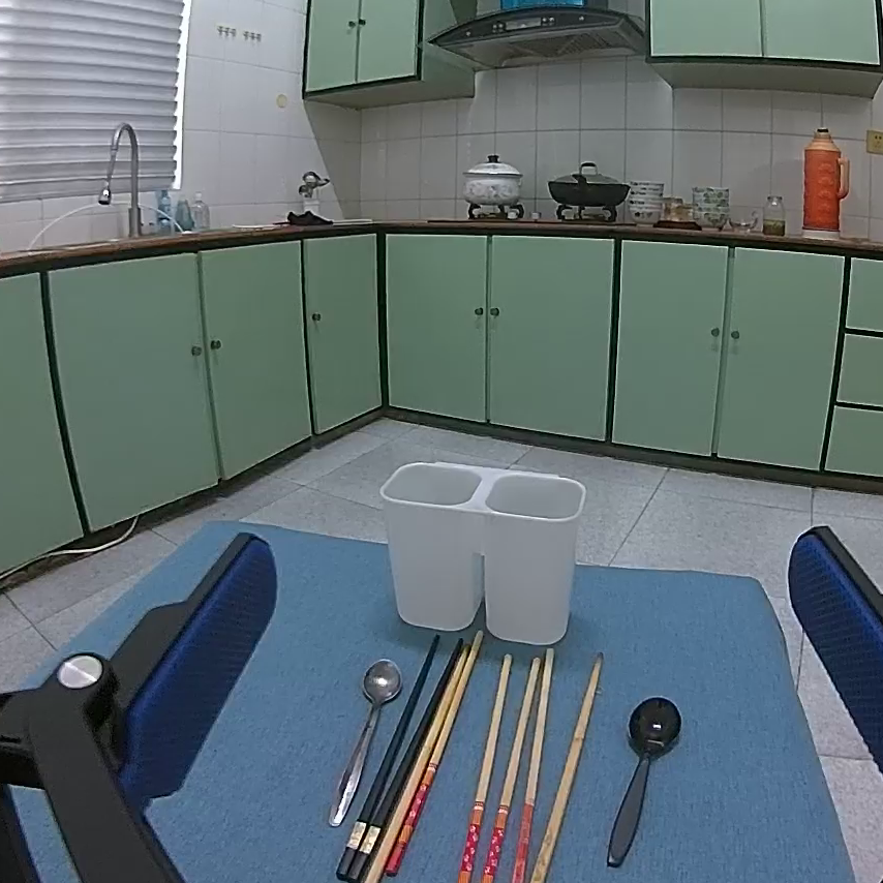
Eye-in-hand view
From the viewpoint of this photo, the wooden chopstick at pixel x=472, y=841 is 27.6cm away.
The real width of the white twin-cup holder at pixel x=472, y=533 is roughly 14.0cm.
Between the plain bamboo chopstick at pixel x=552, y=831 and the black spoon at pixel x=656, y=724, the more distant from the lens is the black spoon.
